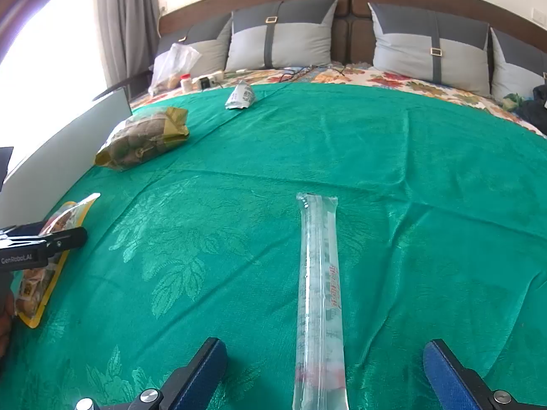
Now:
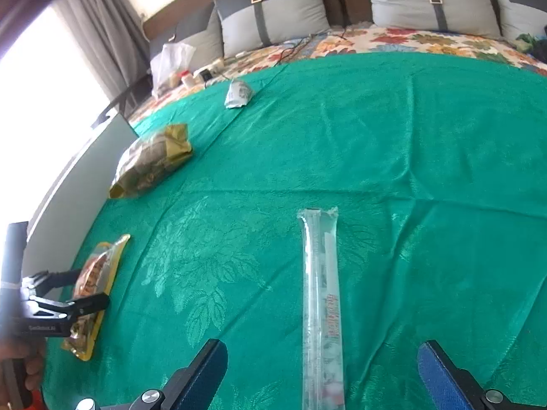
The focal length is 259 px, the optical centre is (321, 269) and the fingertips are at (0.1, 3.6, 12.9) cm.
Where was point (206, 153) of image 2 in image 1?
[201, 141]
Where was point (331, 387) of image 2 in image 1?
[331, 365]
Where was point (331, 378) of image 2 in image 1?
[330, 356]
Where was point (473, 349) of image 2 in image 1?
[473, 337]
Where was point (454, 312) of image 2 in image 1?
[453, 301]
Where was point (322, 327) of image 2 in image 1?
[323, 300]
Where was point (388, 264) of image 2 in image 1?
[386, 252]
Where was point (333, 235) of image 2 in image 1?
[334, 217]
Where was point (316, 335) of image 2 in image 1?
[316, 308]
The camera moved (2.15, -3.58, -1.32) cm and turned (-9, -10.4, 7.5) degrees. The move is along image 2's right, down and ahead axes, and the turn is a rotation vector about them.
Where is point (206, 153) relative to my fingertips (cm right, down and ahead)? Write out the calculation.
Same point in image 1: (201, 141)
Lens distortion: significant, but it mostly cancels in the depth
Corrected for the turn = (201, 141) rotated by (9, 10.4, -7.5) degrees = (228, 112)
Disparity in y = 112 - 153 = -41 px
Pixels from centre = 112 - 269 = -157 px
Depth = (focal length * move down - pixels from centre * move ahead) / disparity = (259 * (-3.58) - (-157) * (-1.32)) / (-41) = (-927.22 - 207.24) / (-41) = -1134.46 / (-41) = 27.7 cm
Right of the camera: about -14.5 cm
Down from the camera: about -14.6 cm
Offset = (right, down, depth) - fingertips = (-14.5, -14.6, 27.7) - (0.1, 3.6, 12.9) = (-14.6, -18.2, 14.8) cm
Is that point where the fingertips would close? no
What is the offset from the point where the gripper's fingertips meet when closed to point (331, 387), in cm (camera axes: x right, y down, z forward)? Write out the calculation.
Same point in image 1: (331, 365)
Lens distortion: too large to triangulate
Estimated depth: about 11.7 cm
Right of the camera: about 0.5 cm
Down from the camera: about 5.7 cm
Offset = (right, down, depth) - fingertips = (0.5, 5.7, 11.7) - (0.1, 3.6, 12.9) = (0.4, 2.1, -1.2) cm
Is that point where the fingertips would close? maybe
